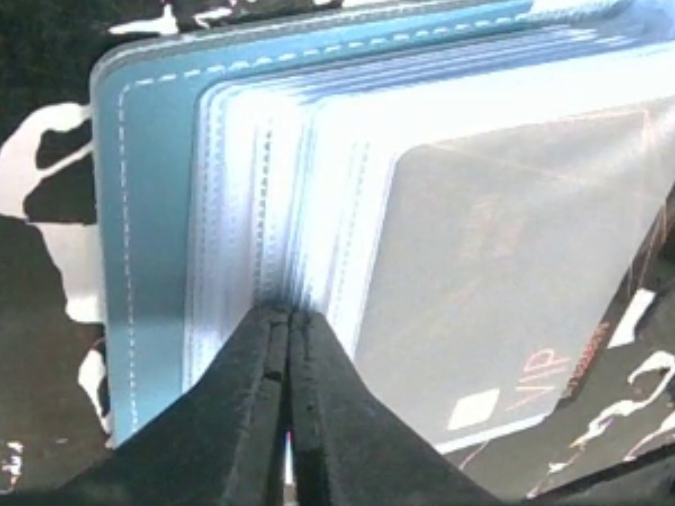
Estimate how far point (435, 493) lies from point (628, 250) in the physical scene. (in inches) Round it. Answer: The Euclidean distance from point (628, 250) to point (435, 493) measures 4 inches.
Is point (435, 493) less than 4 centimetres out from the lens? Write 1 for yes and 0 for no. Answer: 0
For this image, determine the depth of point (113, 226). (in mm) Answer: Point (113, 226) is at a depth of 130 millimetres.
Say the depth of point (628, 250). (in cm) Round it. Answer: The camera sees point (628, 250) at a depth of 16 centimetres.
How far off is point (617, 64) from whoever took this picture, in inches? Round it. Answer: The camera sees point (617, 64) at a depth of 5 inches.
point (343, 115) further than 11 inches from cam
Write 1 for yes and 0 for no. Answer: 0
